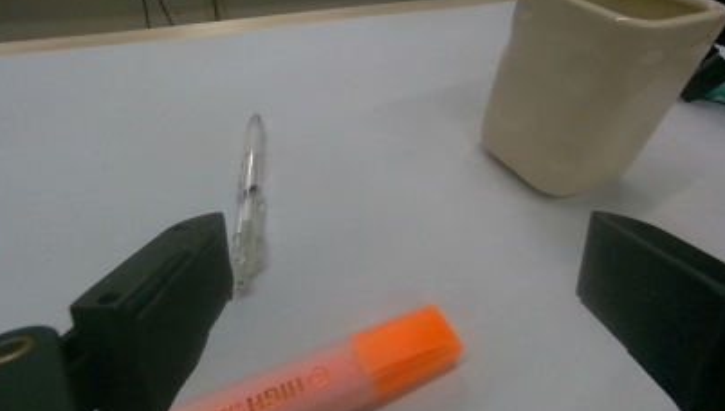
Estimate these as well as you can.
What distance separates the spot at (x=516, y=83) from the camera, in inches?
8.8 in
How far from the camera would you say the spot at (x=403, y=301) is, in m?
0.184 m
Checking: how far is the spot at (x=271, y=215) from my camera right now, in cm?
21.8 cm
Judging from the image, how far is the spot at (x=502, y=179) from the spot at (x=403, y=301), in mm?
119 mm
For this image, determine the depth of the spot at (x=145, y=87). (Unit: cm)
31.2 cm
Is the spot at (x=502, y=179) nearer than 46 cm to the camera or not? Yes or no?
Yes
